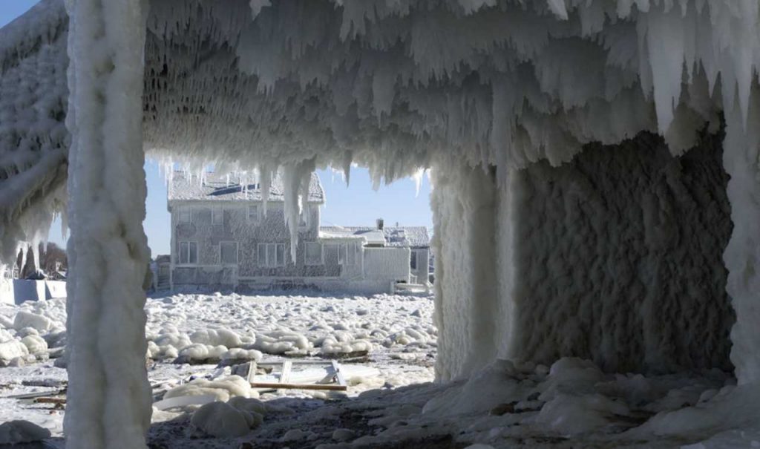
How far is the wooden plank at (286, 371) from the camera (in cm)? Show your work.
Edges: (288, 359), (283, 383)
Actual size ≈ 34.4 cm
Size in pixels = √((288 - 283)² + (383 - 359)²) = 25 px
Focal length ≈ 650 px
Distance from the camera = focal length × actual size / size in pixels = 650 × 34.4 / 25 = 894.4 cm
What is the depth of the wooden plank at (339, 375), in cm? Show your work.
Edges: (334, 360), (342, 386)
Actual size ≈ 36.8 cm
Size in pixels = √((342 - 334)² + (386 - 360)²) = 27 px
Distance from the camera = focal length × actual size / size in pixels = 650 × 36.8 / 27 = 885.9 cm
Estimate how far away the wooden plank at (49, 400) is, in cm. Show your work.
Edges: (33, 399), (66, 400)
Actual size ≈ 35.7 cm
Size in pixels = √((66 - 33)² + (400 - 399)²) = 33 px
Distance from the camera = focal length × actual size / size in pixels = 650 × 35.7 / 33 = 703.2 cm
